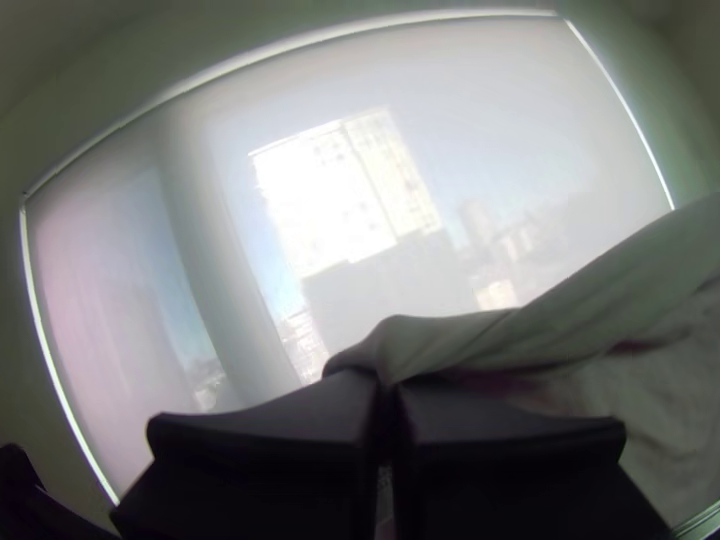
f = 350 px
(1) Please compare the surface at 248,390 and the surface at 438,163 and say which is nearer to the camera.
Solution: The surface at 248,390
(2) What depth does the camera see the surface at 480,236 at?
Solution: 716 millimetres
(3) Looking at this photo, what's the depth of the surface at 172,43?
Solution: 688 millimetres
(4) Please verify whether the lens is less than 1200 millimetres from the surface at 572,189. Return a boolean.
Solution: True
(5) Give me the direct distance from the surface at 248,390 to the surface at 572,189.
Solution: 904 millimetres
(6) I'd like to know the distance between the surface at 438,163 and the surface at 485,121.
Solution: 190 millimetres
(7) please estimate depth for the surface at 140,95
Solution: 674 millimetres
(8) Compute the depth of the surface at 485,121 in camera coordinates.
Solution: 760 millimetres
